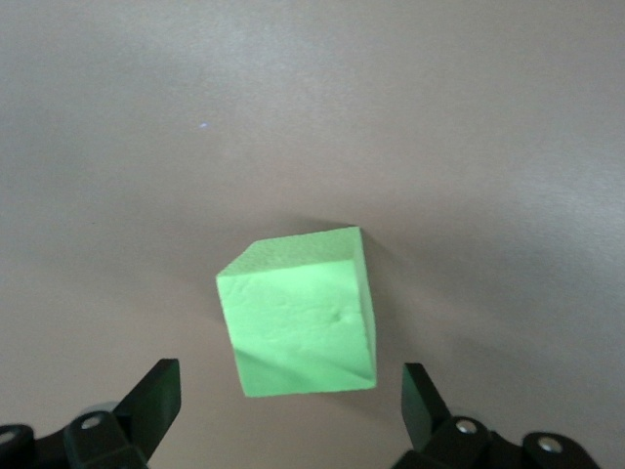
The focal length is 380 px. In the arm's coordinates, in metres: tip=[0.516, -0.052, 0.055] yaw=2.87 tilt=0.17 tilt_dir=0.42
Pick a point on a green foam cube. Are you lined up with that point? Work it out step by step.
Green foam cube: pixel (298, 315)
Where the gripper would land: (293, 376)
Error right in the picture: about 0.002 m
Error up in the picture: about 0.029 m
Picture right, in the arm's axes = (cos(yaw), sin(yaw)) = (cos(2.87), sin(2.87)) = (-0.963, 0.268)
Picture up, in the arm's axes = (-sin(yaw), cos(yaw)) = (-0.268, -0.963)
Move = error right * picture right + error up * picture up = 0.002 * (-0.963, 0.268) + 0.029 * (-0.268, -0.963) = (-0.010, -0.027) m
Target = tip + move = (0.516, -0.052) + (-0.010, -0.027) = (0.506, -0.079) m
Distance to move = sqrt((-0.010)^2 + (-0.027)^2) = 0.029 m
Lined up (within 0.02 m)? 0.029 >= 0.02, so no
